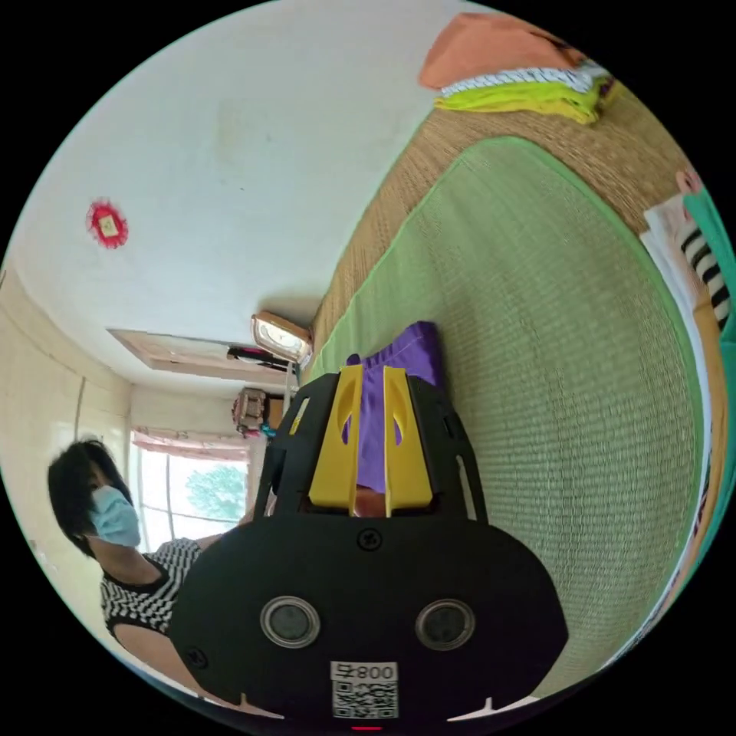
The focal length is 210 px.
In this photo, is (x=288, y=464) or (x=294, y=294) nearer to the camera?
(x=288, y=464)

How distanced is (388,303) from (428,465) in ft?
1.131

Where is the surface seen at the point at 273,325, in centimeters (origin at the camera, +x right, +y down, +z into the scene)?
(-46.1, -23.2, 94.5)

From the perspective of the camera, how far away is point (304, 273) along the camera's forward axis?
75.4 centimetres

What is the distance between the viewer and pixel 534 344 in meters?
0.142

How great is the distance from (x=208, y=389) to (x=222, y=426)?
0.599 metres

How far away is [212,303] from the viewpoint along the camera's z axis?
84.5 centimetres

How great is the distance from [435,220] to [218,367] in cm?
236.1

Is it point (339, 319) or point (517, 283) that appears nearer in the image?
point (517, 283)

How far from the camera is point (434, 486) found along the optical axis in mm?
63

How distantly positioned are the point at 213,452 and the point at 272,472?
3.400 metres

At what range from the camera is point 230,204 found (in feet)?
1.379

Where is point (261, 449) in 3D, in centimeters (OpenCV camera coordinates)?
(-157.3, 107.9, 275.0)

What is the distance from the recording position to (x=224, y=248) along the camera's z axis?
0.573m

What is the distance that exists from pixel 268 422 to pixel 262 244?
2.199 meters

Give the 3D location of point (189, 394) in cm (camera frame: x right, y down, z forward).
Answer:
(-265.8, 29.3, 249.2)

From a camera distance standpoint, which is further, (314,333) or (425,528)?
(314,333)

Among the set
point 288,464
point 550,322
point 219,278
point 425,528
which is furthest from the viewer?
point 219,278

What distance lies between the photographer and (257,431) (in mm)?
2288

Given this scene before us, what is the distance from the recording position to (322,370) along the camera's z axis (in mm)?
796

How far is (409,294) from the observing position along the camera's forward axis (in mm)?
313

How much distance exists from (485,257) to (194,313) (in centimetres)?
129.1

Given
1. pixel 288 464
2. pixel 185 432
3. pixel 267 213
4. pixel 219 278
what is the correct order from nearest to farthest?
pixel 288 464 → pixel 267 213 → pixel 219 278 → pixel 185 432
